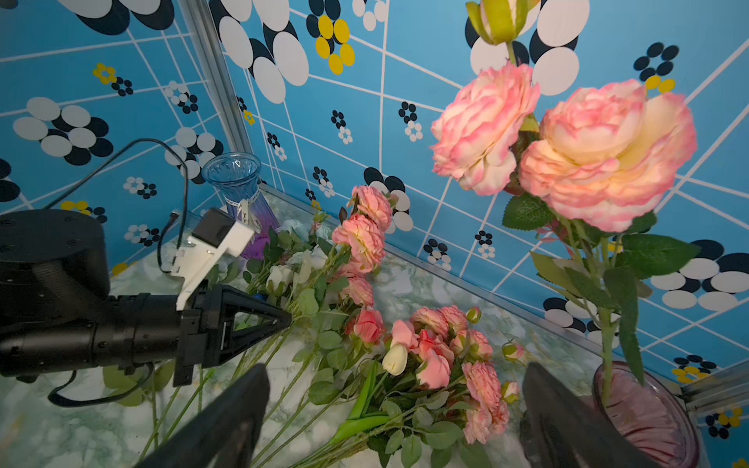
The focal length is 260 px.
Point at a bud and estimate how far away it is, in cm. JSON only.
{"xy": [497, 16], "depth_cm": 14.1}
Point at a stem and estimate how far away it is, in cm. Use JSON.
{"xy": [154, 433], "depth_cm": 39.1}
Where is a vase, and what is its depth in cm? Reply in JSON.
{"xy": [232, 169], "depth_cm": 51.3}
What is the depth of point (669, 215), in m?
0.40
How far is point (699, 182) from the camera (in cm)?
35.6
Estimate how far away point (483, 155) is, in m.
0.14
